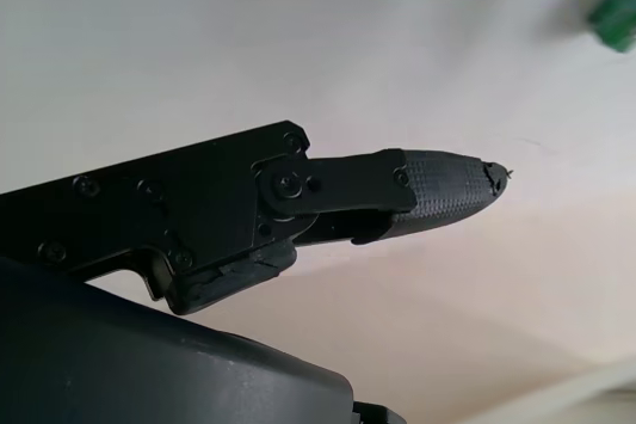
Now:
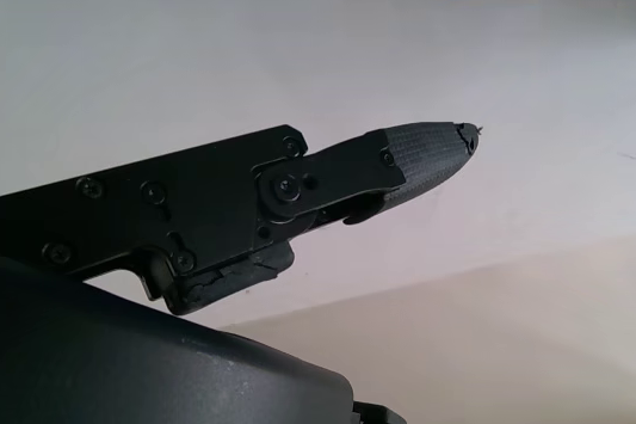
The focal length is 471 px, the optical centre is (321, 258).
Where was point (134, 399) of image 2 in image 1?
on the gripper
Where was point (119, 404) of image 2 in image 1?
on the gripper
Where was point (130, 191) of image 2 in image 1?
on the gripper
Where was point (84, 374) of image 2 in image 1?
on the gripper
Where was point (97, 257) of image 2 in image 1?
on the gripper
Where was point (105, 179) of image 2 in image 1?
on the gripper
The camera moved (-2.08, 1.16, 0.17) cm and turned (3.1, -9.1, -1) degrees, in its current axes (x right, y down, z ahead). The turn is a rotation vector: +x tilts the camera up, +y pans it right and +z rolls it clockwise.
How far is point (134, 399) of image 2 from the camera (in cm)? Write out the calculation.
In image 1: it moves with the camera, so can't triangulate
Estimated depth ≈ 5.8 cm
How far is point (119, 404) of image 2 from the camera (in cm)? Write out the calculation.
In image 1: it moves with the camera, so can't triangulate
Estimated depth ≈ 5.7 cm
